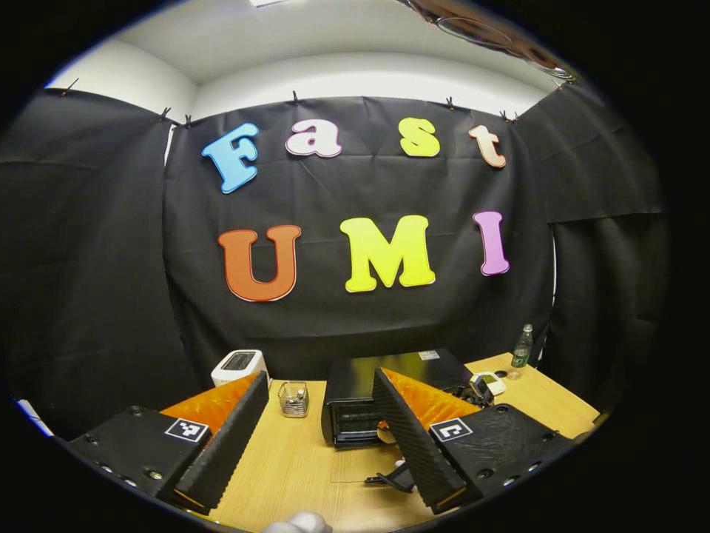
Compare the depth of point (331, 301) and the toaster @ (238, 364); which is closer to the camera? The toaster @ (238, 364).
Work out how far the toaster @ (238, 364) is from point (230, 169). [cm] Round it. 77cm.
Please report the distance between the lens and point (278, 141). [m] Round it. 0.76m.
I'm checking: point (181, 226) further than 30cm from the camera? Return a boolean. True
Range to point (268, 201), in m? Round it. 0.76m.
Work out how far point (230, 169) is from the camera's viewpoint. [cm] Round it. 74cm.
